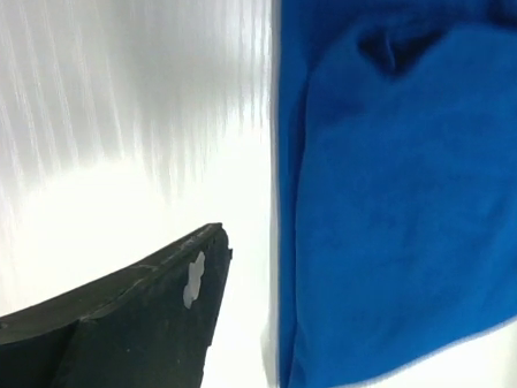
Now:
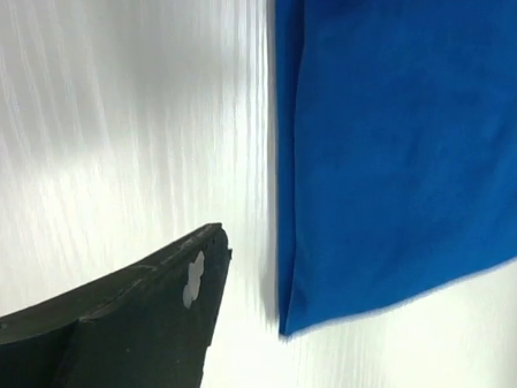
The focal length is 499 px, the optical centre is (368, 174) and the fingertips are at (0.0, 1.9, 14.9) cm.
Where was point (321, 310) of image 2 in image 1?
[321, 381]
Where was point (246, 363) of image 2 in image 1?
out of view
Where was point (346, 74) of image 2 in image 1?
[345, 166]
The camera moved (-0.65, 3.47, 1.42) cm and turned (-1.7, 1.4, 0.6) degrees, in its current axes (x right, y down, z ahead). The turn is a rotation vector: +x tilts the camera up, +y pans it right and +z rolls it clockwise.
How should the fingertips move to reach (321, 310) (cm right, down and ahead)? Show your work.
Same point in image 1: (321, 381)
Lens distortion: small
With the camera's turn undone = (321, 381) rotated by (1.7, -1.4, -0.6) degrees = (311, 365)
Shift in y = 365 − 310 = 55 px
Pixels from centre = 365 − 174 = 191 px
Depth = (focal length × move down − pixels from centre × move ahead) / shift = (499 × 3.47 − 191 × 1.42) / 55 = (1731.53 − 271.22) / 55 = 1460.31 / 55 = 26.6 cm
Right of the camera = (x − centre x) × depth / focal length = (321 − 368) × 26.6 / 499 = -2.5 cm
Down from the camera = (y − centre y) × depth / focal length = (310 − 174) × 26.6 / 499 = 7.2 cm
From the fingertips = (right, down, depth) − fingertips = (-2.5, 7.2, 26.6) − (0.0, 1.9, 14.9) = (-2.5, 5.3, 11.7) cm
Between the fingers? no
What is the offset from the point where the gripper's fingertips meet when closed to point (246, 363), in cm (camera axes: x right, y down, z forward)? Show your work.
Same point in image 1: out of view, so can't triangulate
Depth ≈ 25.7 cm
Right of the camera = (x − centre x) × depth / focal length = (246 − 368) × 25.7 / 499 = -6.3 cm
Down from the camera = (y − centre y) × depth / focal length = (363 − 174) × 25.7 / 499 = 9.7 cm
From the fingertips = (right, down, depth) − fingertips = (-6.3, 9.7, 25.7) − (0.0, 1.9, 14.9) = (-6.3, 7.8, 10.8) cm
Between the fingers? no
